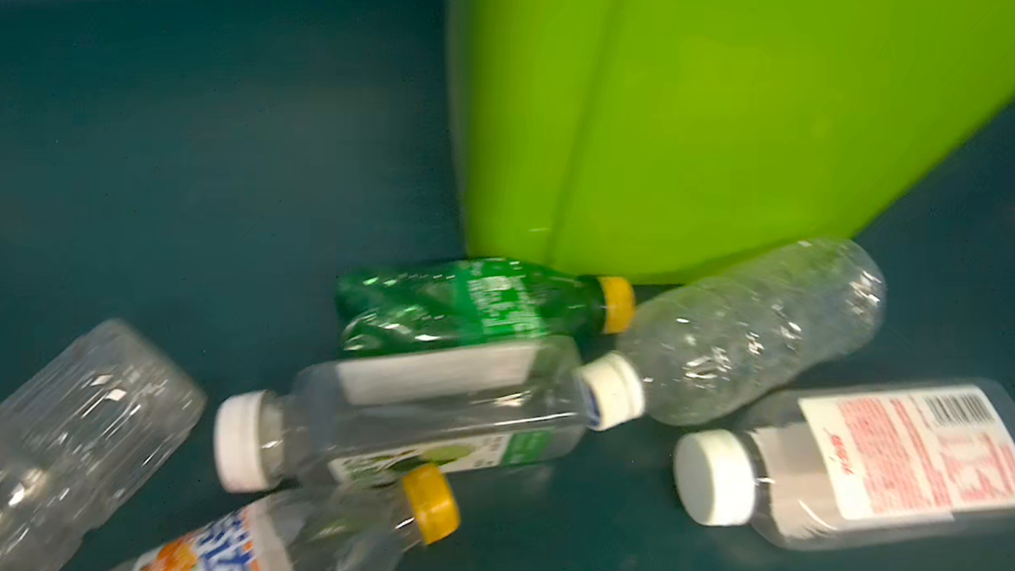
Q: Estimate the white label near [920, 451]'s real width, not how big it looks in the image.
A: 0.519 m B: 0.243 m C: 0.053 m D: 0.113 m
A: C
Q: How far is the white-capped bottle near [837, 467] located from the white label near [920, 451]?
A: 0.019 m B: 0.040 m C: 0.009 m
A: B
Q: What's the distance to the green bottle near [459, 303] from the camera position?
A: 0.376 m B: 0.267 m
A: B
